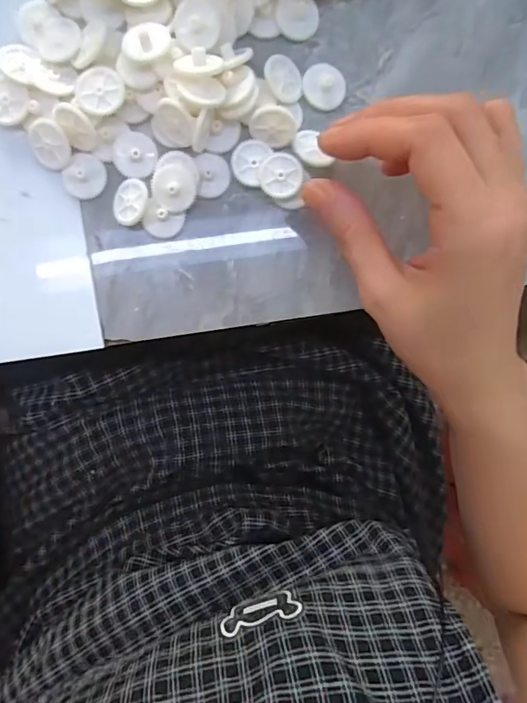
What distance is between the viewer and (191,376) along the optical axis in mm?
389

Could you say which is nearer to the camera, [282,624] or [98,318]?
[282,624]

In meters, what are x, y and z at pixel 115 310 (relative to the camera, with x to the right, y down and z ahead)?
(-0.076, -0.021, 0.249)

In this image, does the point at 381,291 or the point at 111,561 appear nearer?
the point at 381,291

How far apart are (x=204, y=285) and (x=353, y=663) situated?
18.5cm

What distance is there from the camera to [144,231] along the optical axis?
24.3cm

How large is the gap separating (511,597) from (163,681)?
0.221 m

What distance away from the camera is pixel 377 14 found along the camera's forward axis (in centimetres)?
24.4

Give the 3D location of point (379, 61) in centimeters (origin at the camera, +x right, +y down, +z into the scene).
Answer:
(5.9, -14.7, 24.6)

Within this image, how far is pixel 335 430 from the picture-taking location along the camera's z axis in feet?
1.336

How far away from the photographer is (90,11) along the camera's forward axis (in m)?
0.230

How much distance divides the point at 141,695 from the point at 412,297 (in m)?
0.204

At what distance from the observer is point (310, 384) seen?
38.9 centimetres

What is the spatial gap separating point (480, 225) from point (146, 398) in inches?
10.22

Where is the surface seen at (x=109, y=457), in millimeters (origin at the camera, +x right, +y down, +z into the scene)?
(-111, 76, 348)

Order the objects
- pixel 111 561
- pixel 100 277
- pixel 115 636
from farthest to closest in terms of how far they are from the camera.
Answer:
pixel 111 561 > pixel 115 636 > pixel 100 277

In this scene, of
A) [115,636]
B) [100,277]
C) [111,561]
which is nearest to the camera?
[100,277]

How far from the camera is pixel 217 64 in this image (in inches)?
8.69

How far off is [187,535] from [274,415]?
103mm

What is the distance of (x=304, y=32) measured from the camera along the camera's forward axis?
0.786 feet

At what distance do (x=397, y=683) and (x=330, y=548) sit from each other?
93mm

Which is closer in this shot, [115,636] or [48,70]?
[48,70]

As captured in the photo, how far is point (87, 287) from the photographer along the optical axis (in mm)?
247
